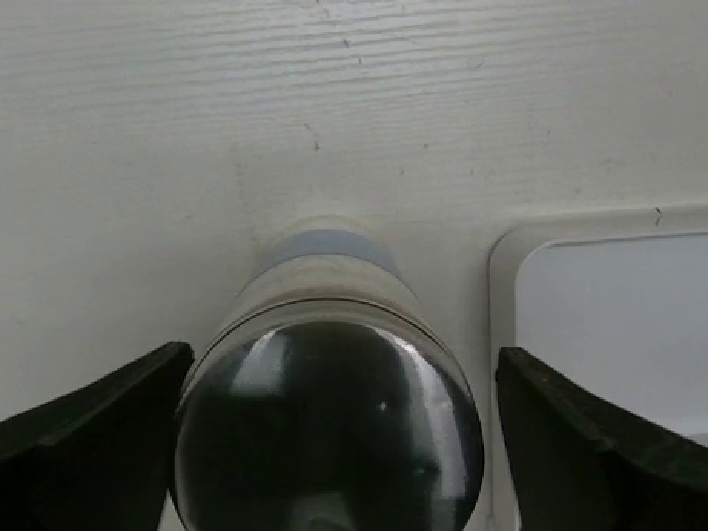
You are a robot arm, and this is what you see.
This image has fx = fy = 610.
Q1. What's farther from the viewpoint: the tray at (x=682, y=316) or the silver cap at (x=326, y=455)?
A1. the tray

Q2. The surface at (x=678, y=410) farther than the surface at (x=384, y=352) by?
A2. Depth difference is 6.4in.

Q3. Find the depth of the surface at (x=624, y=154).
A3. 9.6in or so.

